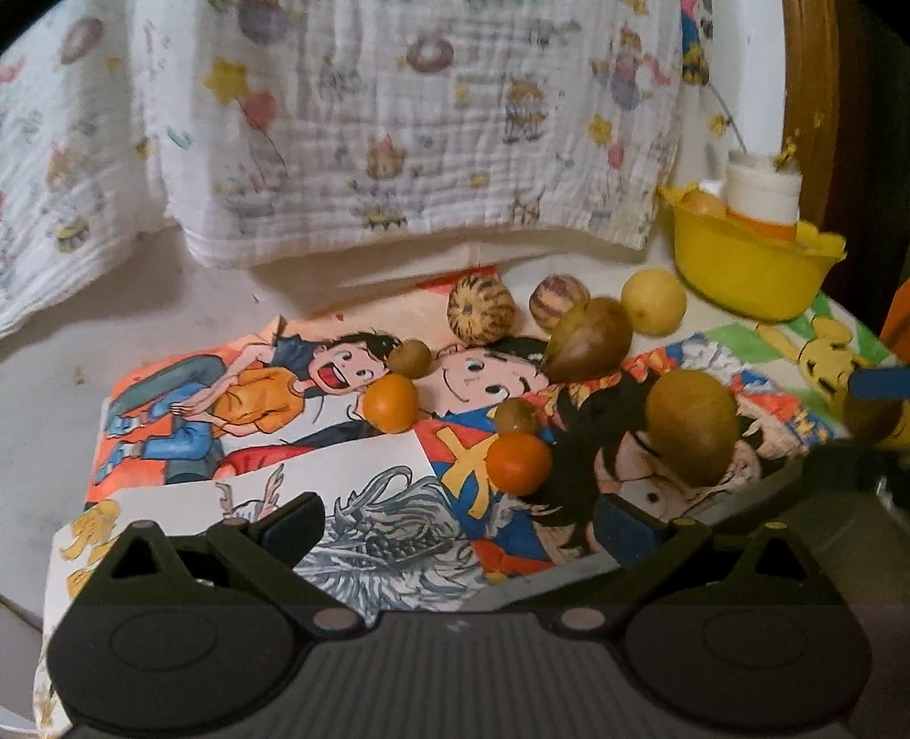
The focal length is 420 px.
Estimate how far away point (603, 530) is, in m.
0.126
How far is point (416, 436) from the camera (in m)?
0.246
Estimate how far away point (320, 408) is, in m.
0.272
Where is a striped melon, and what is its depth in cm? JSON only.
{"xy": [482, 306], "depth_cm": 29.4}
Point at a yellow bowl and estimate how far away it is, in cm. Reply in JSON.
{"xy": [760, 278], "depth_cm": 30.0}
